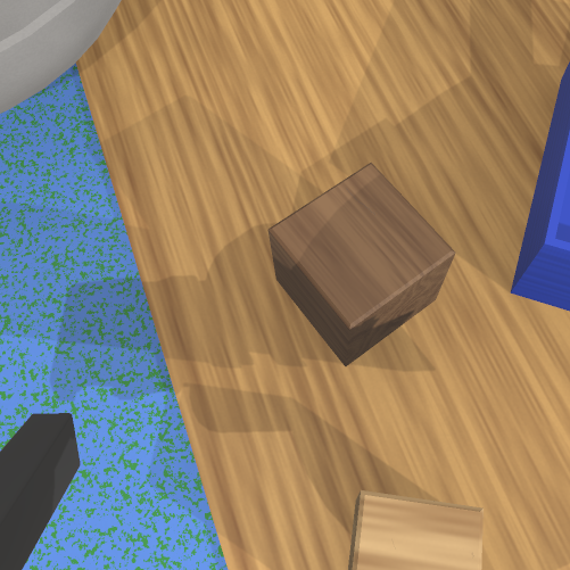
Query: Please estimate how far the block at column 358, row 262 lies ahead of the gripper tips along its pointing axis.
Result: around 1 inch
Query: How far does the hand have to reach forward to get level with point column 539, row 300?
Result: around 2 inches
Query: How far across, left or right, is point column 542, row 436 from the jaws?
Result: 2 inches to the right
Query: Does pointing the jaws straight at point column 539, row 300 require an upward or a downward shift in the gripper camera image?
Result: up
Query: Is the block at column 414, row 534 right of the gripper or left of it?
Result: right
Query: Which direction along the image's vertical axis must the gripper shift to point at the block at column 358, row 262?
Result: up
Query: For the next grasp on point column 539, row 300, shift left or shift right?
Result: right
